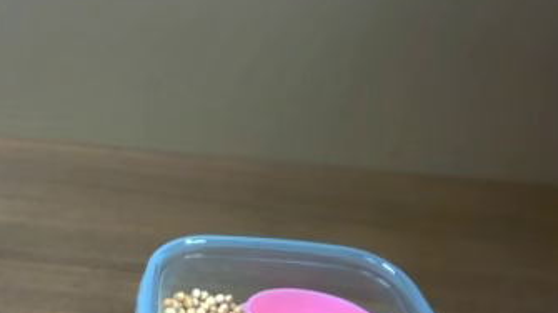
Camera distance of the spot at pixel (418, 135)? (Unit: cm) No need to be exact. Around 68 cm.
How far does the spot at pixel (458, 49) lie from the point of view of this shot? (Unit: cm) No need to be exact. 64 cm from the camera.
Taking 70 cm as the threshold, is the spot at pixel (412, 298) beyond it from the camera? No.
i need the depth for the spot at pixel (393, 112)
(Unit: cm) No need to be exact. It's roughly 66 cm from the lens.
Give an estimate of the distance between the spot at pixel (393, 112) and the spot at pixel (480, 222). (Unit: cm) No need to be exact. Best guess: 15 cm.
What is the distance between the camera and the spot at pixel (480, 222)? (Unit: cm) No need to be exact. The camera is 60 cm from the spot at pixel (480, 222).
